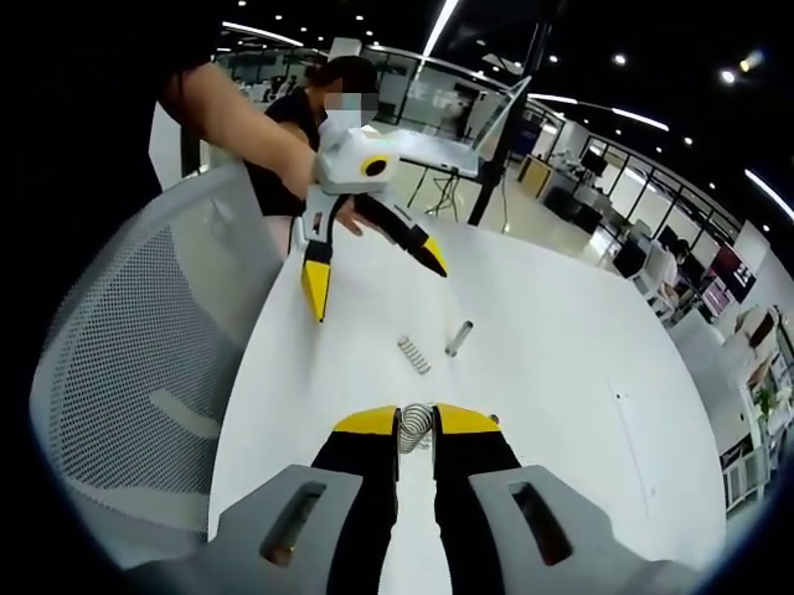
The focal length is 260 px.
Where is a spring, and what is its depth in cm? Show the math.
Position in the image: (406, 346)
Edge pixels: (402, 339), (426, 372)
Size in the image = sqrt((426 - 402)^2 + (372 - 339)^2) = 41 px
Actual size ≈ 5.0 cm
Depth = focal length * actual size / size in the image = 260 * 5.0 / 41 = 31.7 cm
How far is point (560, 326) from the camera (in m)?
0.445
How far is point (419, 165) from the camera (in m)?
0.506
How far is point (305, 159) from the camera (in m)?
0.243
